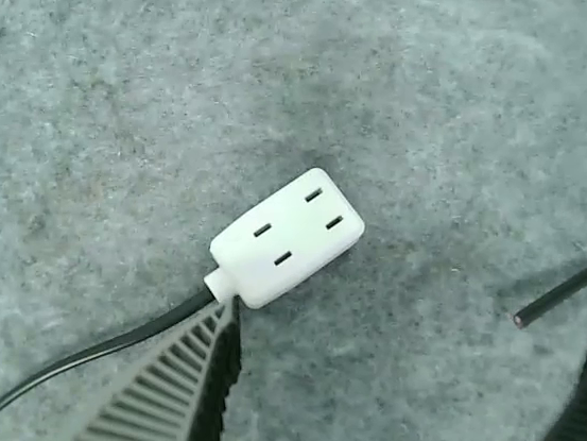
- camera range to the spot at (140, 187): 18.5 cm
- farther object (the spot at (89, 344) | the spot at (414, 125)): the spot at (414, 125)
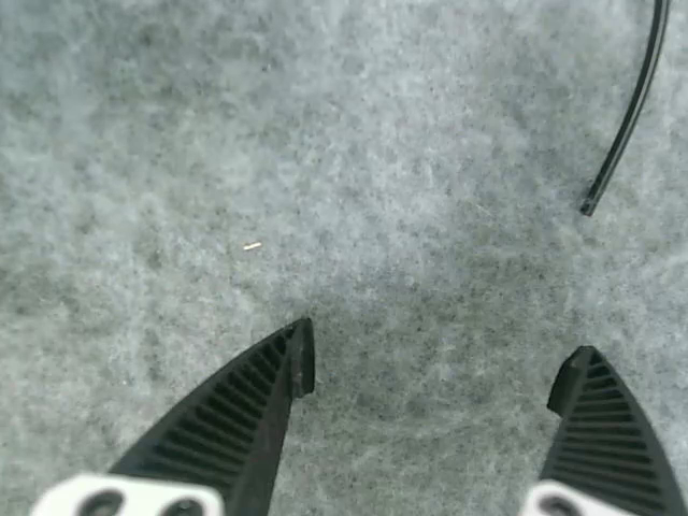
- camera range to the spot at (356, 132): 12.7 cm
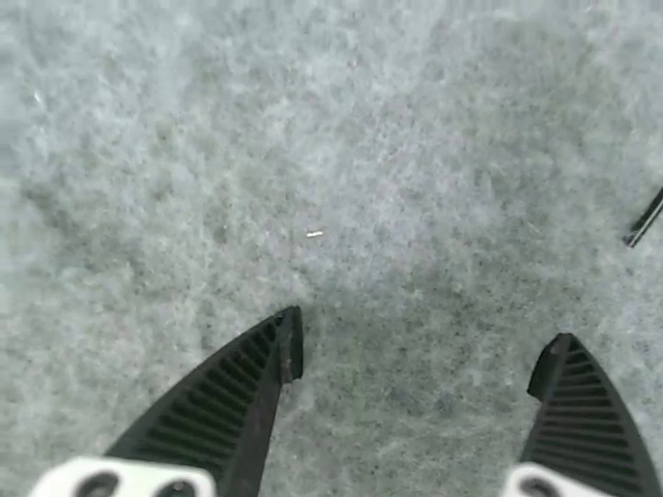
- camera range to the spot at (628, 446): 8.8 cm
